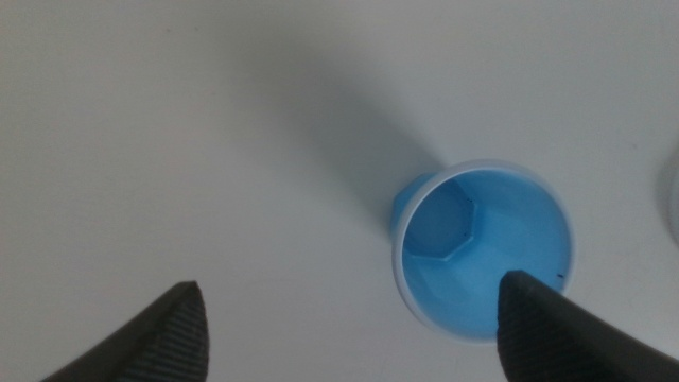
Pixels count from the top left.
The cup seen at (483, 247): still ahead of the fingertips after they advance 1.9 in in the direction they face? Yes.
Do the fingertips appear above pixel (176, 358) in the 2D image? Yes.
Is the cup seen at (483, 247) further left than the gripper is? No.
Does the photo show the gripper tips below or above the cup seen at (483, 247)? Below.
